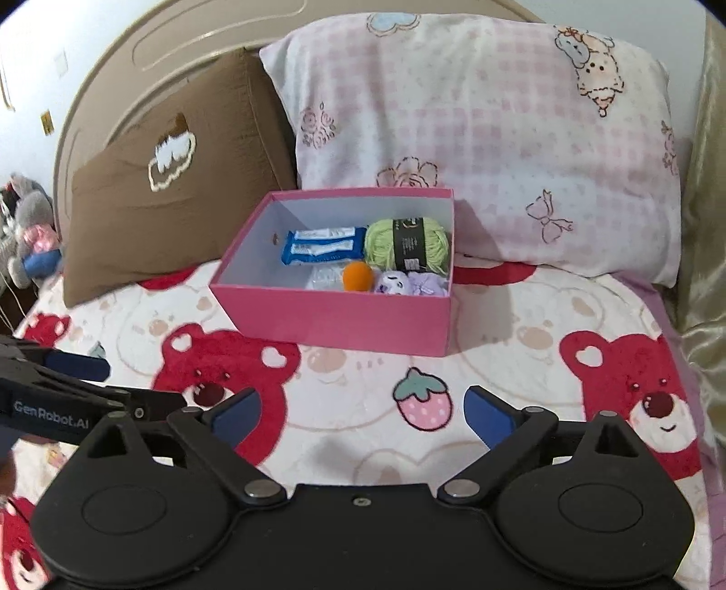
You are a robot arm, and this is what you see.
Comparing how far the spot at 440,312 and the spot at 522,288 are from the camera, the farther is the spot at 522,288.
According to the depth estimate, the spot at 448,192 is 17.2 inches from the camera.
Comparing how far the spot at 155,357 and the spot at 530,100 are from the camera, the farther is the spot at 155,357.
